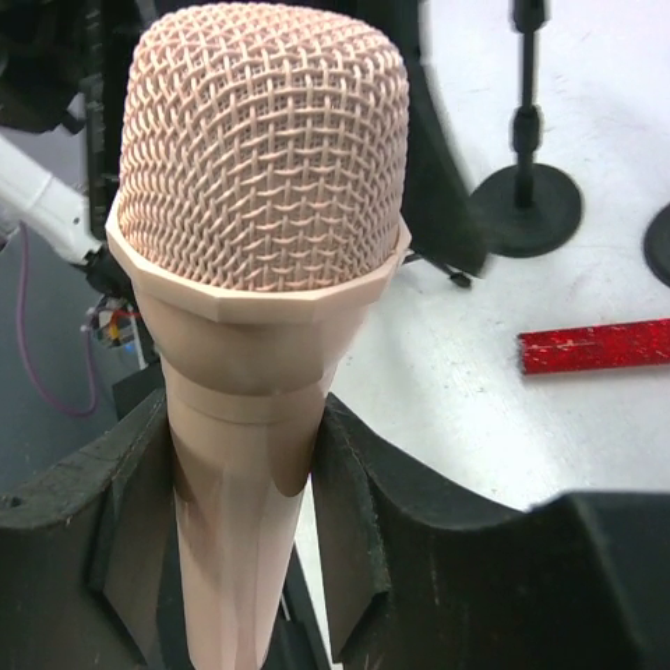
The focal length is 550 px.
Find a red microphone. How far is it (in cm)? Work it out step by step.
Position in the image: (617, 344)
Edge pixels: (610, 325), (613, 369)
Apparent size = sqrt((613 - 610)^2 + (369 - 325)^2) = 44 px
Actual size: about 3.8 cm
Depth = focal length * actual size / apparent size = 550 * 3.8 / 44 = 47.5 cm
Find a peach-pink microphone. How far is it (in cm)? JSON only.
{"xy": [264, 154], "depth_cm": 7.0}
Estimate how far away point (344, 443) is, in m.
0.102
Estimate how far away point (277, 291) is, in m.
0.077
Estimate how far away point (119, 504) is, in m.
0.081
